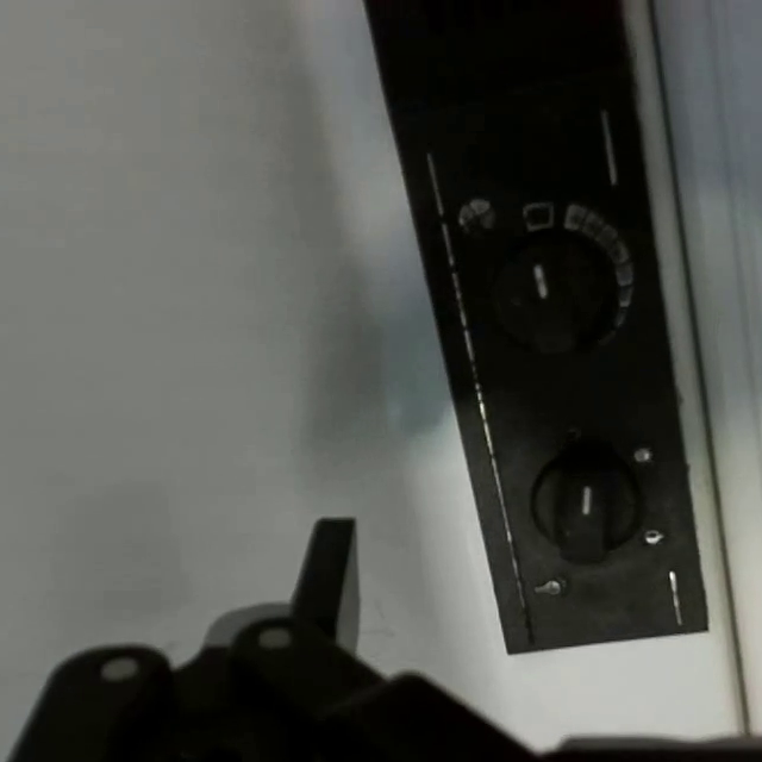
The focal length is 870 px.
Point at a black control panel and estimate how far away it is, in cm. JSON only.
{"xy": [588, 386], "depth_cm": 19.6}
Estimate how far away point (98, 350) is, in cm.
14.3
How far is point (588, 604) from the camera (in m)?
0.213
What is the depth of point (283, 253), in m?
0.175
